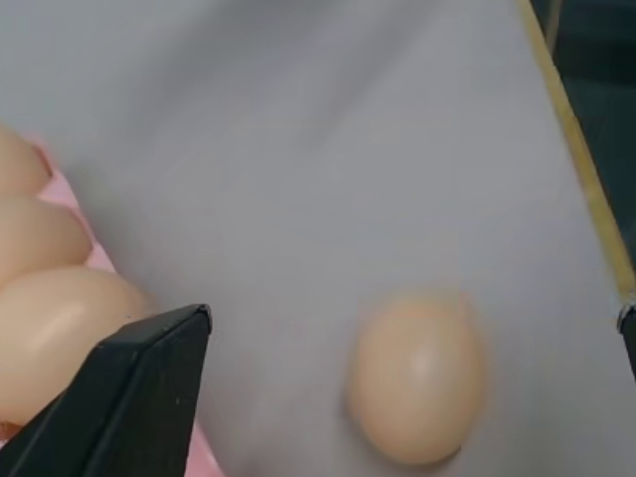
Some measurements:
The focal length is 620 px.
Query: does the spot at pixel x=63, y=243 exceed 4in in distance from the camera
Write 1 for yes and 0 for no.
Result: 1
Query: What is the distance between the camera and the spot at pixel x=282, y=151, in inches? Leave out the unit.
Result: 10.1
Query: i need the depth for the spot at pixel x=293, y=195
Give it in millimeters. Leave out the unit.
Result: 238
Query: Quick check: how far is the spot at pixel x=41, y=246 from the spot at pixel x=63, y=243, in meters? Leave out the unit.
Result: 0.007
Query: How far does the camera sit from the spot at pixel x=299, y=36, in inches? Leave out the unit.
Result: 12.4
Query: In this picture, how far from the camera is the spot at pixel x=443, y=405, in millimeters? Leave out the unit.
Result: 146
